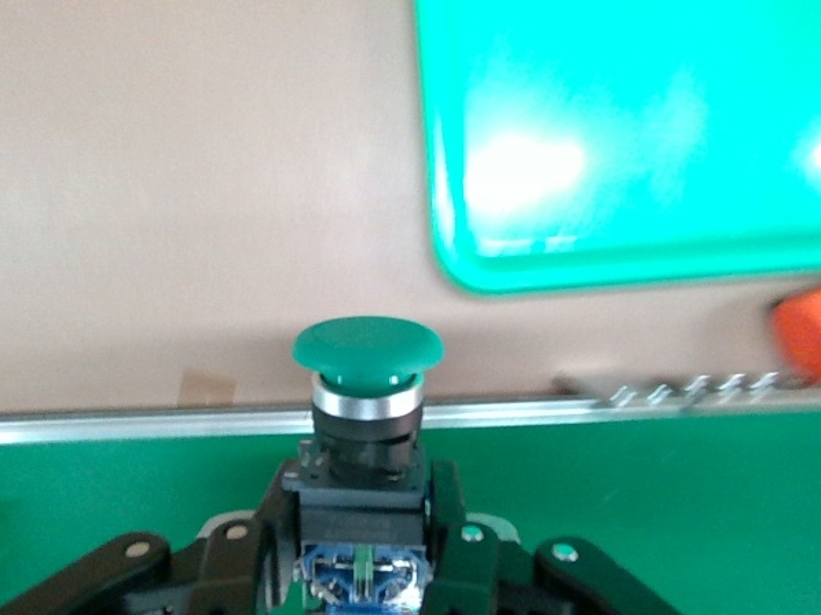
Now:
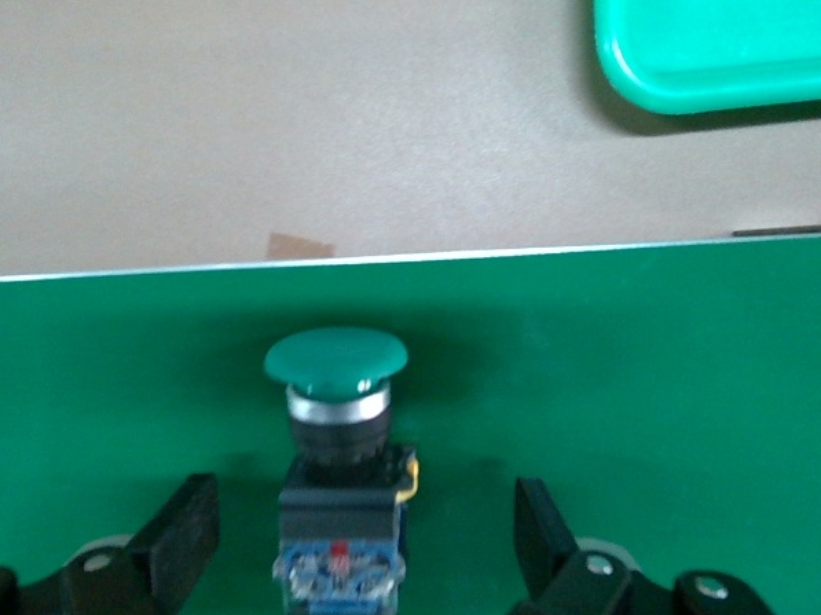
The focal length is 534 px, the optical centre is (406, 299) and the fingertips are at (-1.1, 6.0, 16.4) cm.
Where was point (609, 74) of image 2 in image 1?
[445, 259]
